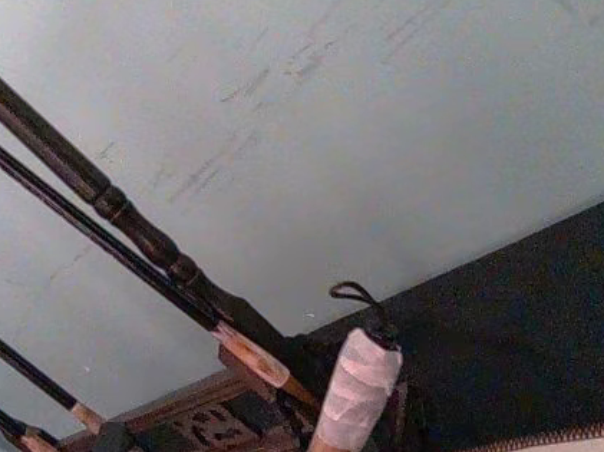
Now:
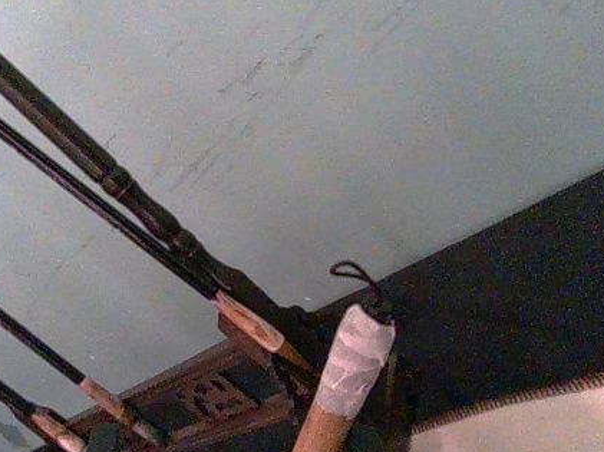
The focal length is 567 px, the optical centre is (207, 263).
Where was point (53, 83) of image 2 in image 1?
[48, 89]
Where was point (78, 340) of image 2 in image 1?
[72, 351]
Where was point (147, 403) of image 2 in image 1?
[141, 430]
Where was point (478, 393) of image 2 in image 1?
[495, 430]
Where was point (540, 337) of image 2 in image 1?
[563, 372]
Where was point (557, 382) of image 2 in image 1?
[583, 423]
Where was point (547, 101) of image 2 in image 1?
[570, 116]
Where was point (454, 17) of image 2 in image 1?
[473, 27]
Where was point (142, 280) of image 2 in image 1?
[139, 292]
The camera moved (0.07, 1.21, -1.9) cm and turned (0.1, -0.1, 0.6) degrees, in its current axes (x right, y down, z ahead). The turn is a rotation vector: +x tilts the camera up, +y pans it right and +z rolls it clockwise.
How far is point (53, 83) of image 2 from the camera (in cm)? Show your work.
In image 1: (48, 89)
Lens distortion: small
Corrected for the turn = (48, 89) rotated by (-0.1, 0.1, -0.6) degrees = (47, 92)
Shift in y = 92 - 83 = 9 px, too small to triangulate
Estimated depth ~ 42.2 cm
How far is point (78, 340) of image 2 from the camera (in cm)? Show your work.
In image 1: (72, 351)
Lens distortion: small
Corrected for the turn = (72, 351) rotated by (-0.1, 0.1, -0.6) degrees = (74, 353)
Shift in y = 353 - 340 = 13 px
Pixels from centre = 353 - 263 = 90 px
Depth = (focal length * move down - pixels from centre * move ahead) / shift = (567 * 1.21 - 90 * (-1.9)) / 13 = (686.07 - (-171)) / 13 = 857.07 / 13 = 65.9 cm
